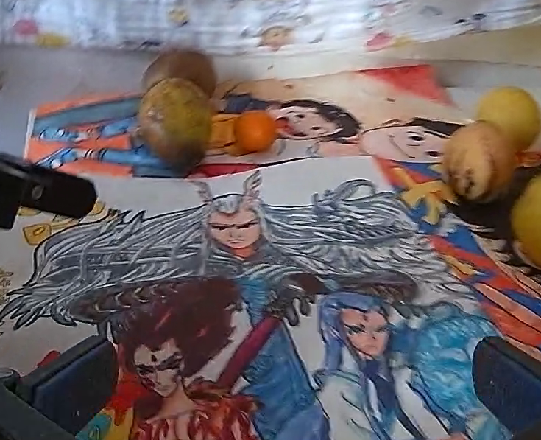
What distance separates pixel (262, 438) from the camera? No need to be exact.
0.20 m
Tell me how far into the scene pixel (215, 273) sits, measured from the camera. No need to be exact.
0.28 m
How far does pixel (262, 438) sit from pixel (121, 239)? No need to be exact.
0.14 m
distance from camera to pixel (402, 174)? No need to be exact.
0.38 m
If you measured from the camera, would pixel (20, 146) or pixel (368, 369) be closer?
Pixel (368, 369)
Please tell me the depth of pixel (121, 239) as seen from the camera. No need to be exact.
0.29 m
